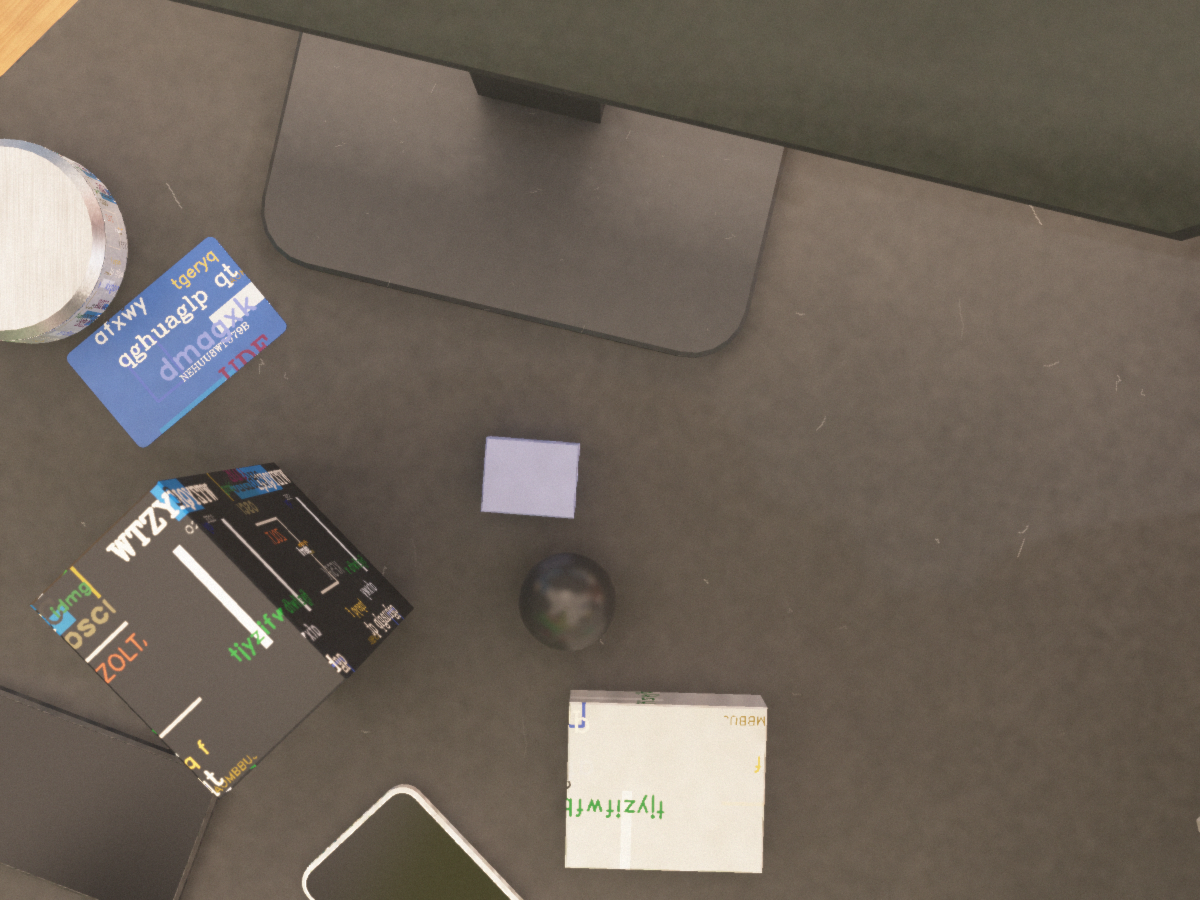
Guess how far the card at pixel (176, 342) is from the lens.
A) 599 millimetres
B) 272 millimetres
A)
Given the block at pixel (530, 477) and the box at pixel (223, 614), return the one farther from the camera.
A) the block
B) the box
A)
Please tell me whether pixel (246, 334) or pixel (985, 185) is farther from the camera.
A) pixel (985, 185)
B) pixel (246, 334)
B)
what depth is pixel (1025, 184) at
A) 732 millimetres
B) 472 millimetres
B)
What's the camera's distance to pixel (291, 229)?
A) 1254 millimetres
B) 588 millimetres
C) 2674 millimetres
B)
